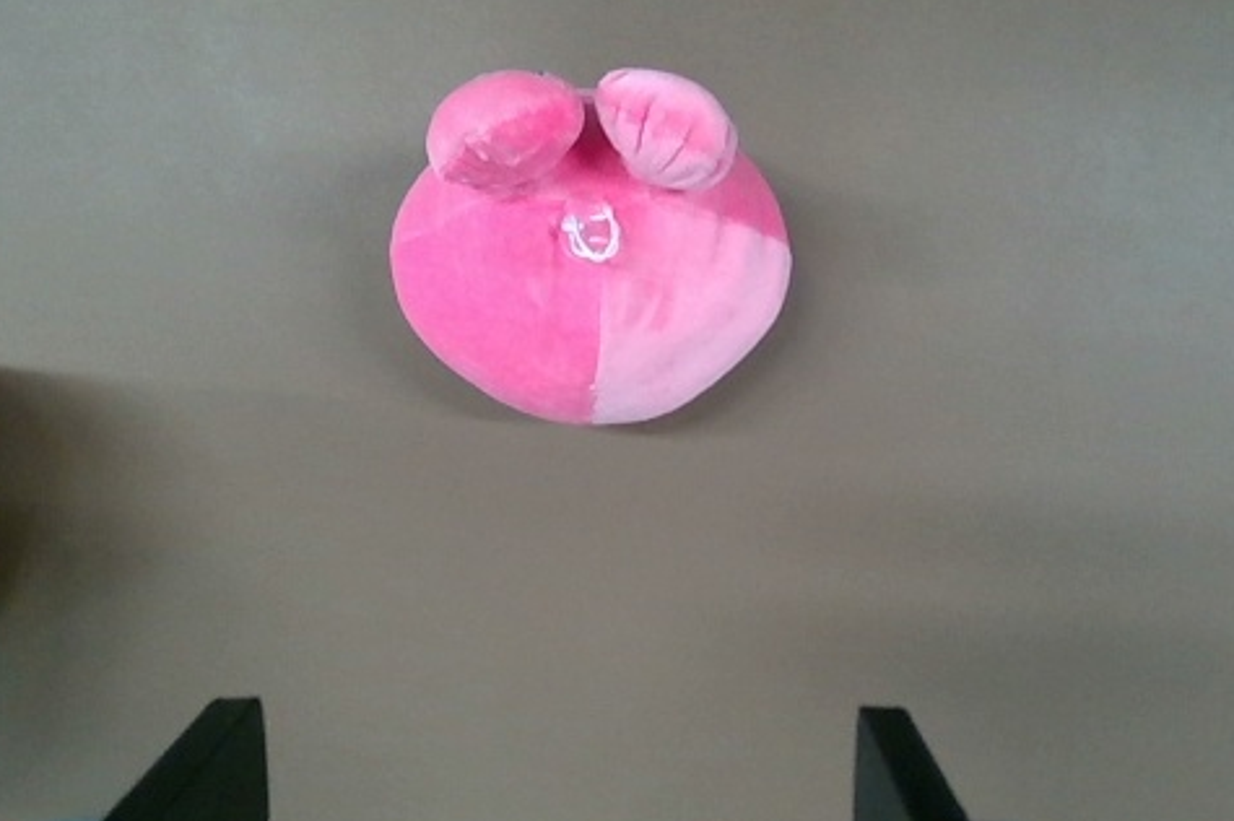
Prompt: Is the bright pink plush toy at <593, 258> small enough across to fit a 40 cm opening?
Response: Yes.

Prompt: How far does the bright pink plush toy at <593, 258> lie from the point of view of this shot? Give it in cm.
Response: 39.0

